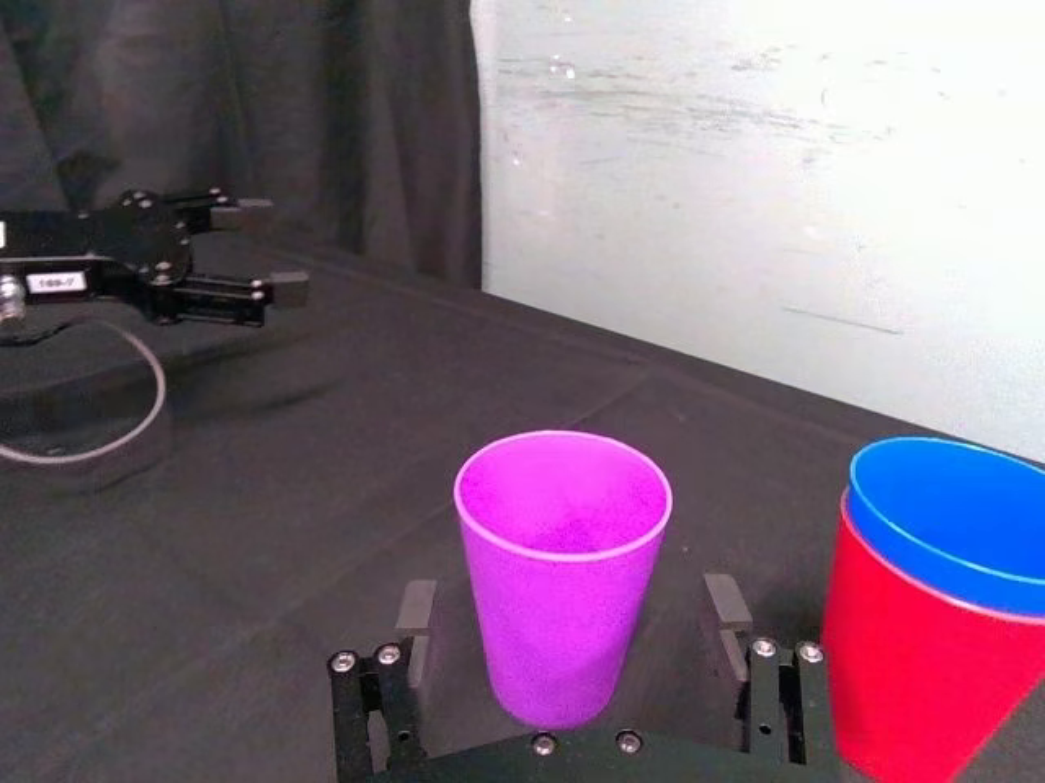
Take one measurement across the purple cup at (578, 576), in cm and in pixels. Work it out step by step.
Actual span: about 9.4 cm
Edges: (550, 431), (603, 706)
Span in pixels = sqrt((603 - 550)^2 + (706 - 431)^2) = 280 px
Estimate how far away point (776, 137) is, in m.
0.661
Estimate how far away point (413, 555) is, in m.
0.284
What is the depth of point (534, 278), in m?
0.932
